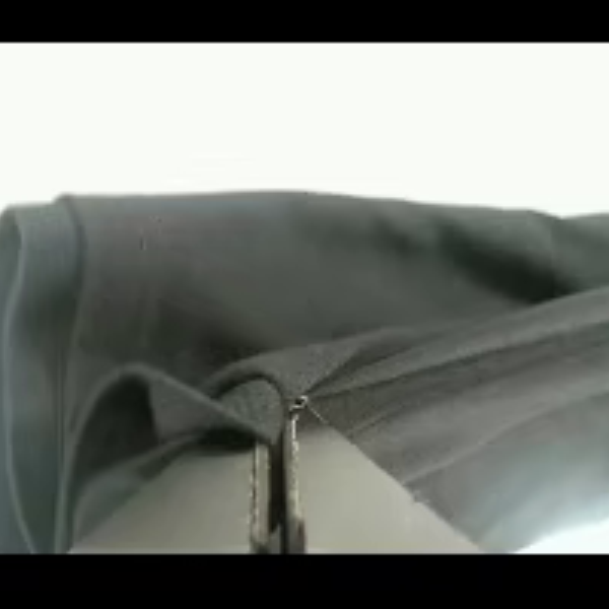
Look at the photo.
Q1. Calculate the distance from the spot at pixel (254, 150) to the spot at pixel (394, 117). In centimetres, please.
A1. 5.2 cm

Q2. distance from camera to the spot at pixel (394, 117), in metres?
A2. 0.231 m

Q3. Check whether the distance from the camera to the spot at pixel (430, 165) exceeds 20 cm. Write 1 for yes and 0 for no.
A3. 1

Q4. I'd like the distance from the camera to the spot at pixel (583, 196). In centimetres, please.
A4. 29.9 cm

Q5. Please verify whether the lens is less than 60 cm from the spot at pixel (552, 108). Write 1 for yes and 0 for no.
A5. 1

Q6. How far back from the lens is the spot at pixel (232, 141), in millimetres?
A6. 199 mm

